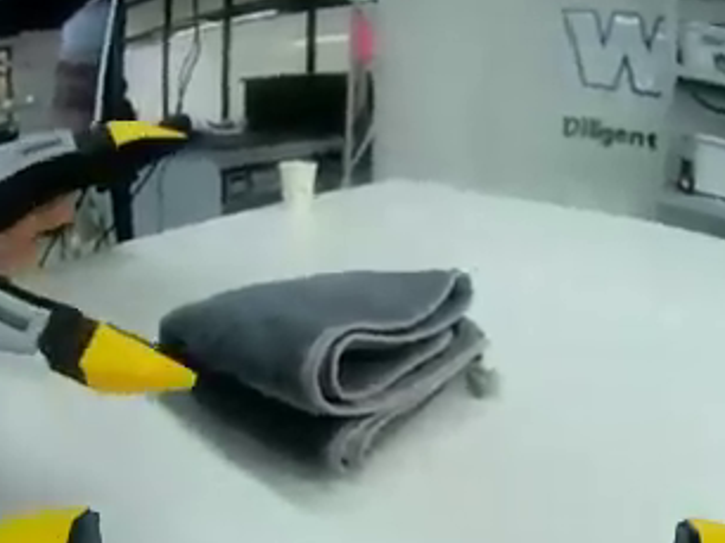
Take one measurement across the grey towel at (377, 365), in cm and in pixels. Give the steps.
Real size ≈ 20.5 cm
Edges: (198, 393), (481, 349)
Apparent size = √((481 - 198)² + (393 - 349)²) = 286 px
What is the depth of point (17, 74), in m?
4.13
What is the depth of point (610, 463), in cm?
27.6
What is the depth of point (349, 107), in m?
2.81
